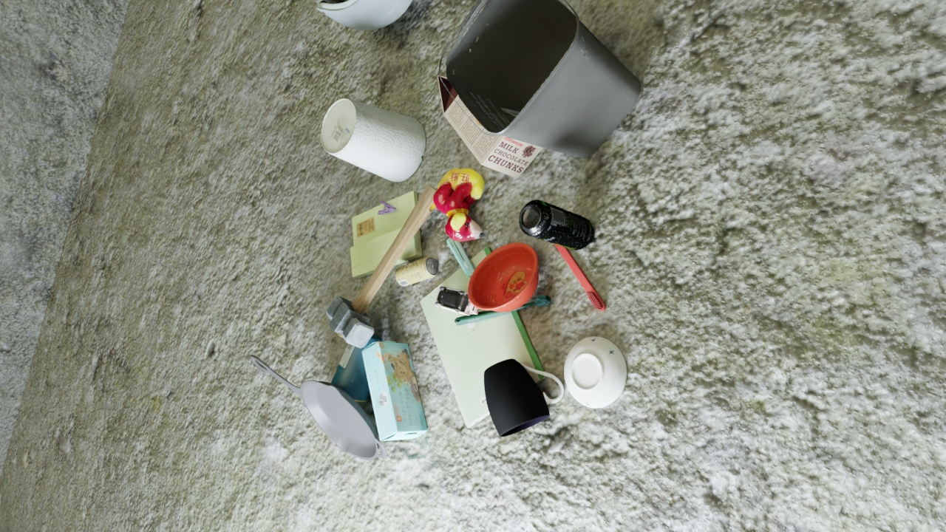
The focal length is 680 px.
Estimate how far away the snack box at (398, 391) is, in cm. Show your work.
Edges: (384, 341), (404, 440)
Physical size ≈ 18.2 cm
Apparent size = √((404 − 384)² + (440 − 341)²) = 101 px
Distance from the camera = focal length × physical size / apparent size = 680 × 18.2 / 101 = 122.5 cm
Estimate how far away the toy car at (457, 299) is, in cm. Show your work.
Edges: (436, 297), (477, 309)
Physical size ≈ 7.3 cm
Apparent size = √((477 − 436)² + (309 − 297)²) = 43 px
Distance from the camera = focal length × physical size / apparent size = 680 × 7.3 / 43 = 115.4 cm
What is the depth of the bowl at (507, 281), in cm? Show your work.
Edges: (469, 280), (538, 280)
Physical size ≈ 11.1 cm
Apparent size = 538 − 469 = 69 px
Distance from the camera = focal length × physical size / apparent size = 680 × 11.1 / 69 = 109.4 cm
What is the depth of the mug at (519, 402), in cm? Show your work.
Edges: (485, 395), (564, 395)
Physical size ≈ 12.0 cm
Apparent size = 564 − 485 = 79 px
Distance from the camera = focal length × physical size / apparent size = 680 × 12.0 / 79 = 103.3 cm
